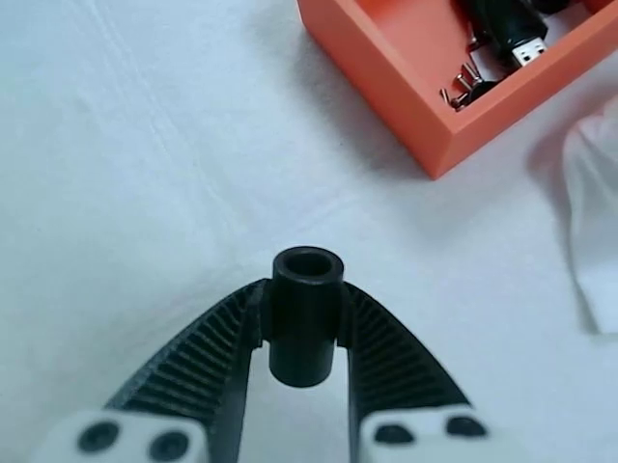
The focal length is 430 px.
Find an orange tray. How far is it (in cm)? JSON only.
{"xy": [373, 92], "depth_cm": 18.5}
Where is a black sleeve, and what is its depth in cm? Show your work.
Pixel: (307, 338)
Edges: (294, 387), (310, 247)
Span in pixels = √((310 - 294)² + (387 - 247)²) = 141 px
True span ≈ 4.3 cm
Distance = focal length · true span / span in pixels = 430 · 4.3 / 141 = 13.1 cm
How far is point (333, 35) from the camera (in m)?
0.182
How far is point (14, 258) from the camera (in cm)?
21.2
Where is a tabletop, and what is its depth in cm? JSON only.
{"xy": [145, 145], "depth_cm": 21.3}
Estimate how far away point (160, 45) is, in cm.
22.3
